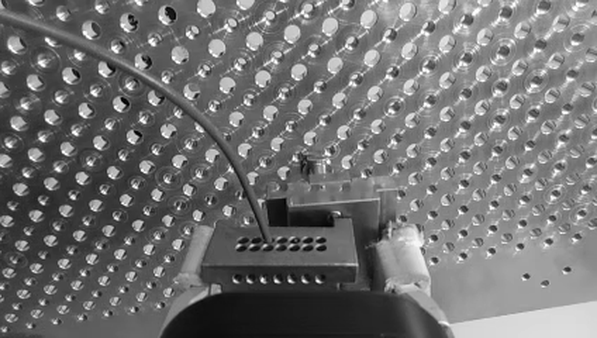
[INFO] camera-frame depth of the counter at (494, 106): 24.5 cm
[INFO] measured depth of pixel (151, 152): 25.0 cm
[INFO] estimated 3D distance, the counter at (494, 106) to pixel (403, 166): 6.1 cm
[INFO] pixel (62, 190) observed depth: 26.0 cm
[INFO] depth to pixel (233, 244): 11.6 cm
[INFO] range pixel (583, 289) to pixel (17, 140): 39.7 cm
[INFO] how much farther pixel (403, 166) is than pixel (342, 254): 15.1 cm
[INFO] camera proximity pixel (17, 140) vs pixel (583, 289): pixel (17, 140)
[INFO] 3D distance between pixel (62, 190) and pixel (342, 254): 21.6 cm
